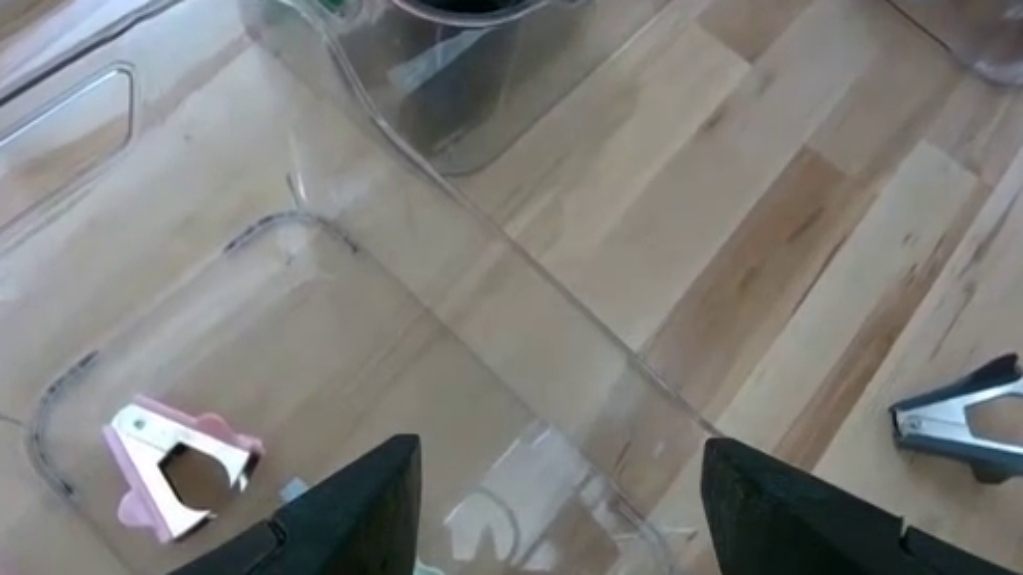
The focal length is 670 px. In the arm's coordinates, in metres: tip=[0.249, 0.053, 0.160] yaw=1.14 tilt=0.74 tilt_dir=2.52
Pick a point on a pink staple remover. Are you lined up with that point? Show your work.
Pink staple remover: pixel (148, 430)
Spot straight below the gripper: (461, 567)
Gap right in the picture ~ -0.118 m
Gap up in the picture ~ 0.046 m
Picture right, in the arm's axes = (cos(yaw), sin(yaw)) = (cos(1.14), sin(1.14)) = (0.418, 0.909)
Picture up, in the arm's axes = (-sin(yaw), cos(yaw)) = (-0.909, 0.418)
Move = gap right * picture right + gap up * picture up = -0.118 * (0.418, 0.909) + 0.046 * (-0.909, 0.418) = (-0.091, -0.088) m
Target = tip + move = (0.249, 0.053) + (-0.091, -0.088) = (0.158, -0.035) m
Distance to move = sqrt((-0.091)**2 + (-0.088)**2) = 0.127 m
Lined up (within 0.02 m)? 0.127 >= 0.02, so no
